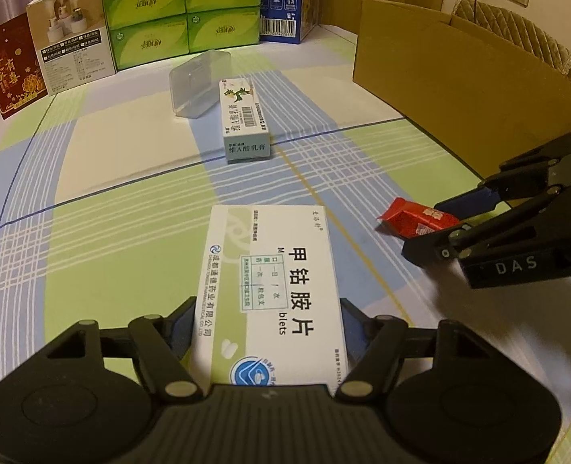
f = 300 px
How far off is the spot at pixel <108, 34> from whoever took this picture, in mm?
351 mm
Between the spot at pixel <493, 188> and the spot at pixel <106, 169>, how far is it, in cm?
32.6 cm
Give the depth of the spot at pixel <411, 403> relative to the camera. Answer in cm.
5.4 cm
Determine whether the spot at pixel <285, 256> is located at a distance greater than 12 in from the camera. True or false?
false
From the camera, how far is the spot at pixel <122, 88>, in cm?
36.2 cm
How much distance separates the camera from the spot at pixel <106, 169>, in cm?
24.5 cm
